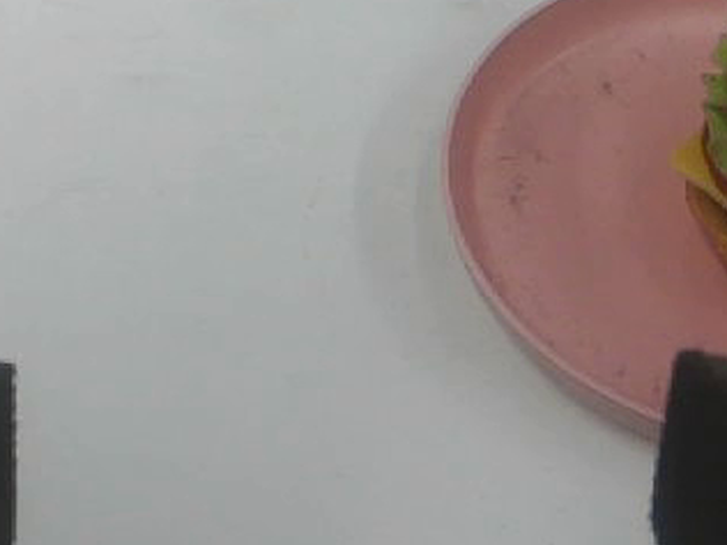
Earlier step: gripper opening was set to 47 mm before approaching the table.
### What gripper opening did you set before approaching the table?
47 mm

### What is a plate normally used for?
Holding or serving food

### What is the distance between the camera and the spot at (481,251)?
412 mm.

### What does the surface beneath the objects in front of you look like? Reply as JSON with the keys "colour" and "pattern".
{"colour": "white", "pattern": "mostly plain"}

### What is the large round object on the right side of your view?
A pink plate

